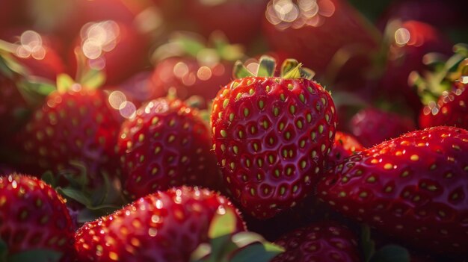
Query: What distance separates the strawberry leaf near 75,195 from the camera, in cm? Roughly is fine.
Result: Maybe 22 centimeters.
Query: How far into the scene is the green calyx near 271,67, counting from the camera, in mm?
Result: Looks like 222 millimeters.
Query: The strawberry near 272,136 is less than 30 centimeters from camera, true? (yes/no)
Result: yes
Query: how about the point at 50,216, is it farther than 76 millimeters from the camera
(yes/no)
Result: yes
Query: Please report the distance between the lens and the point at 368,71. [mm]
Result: 311 millimeters.
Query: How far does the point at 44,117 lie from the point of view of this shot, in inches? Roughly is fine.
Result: It's about 10 inches away.
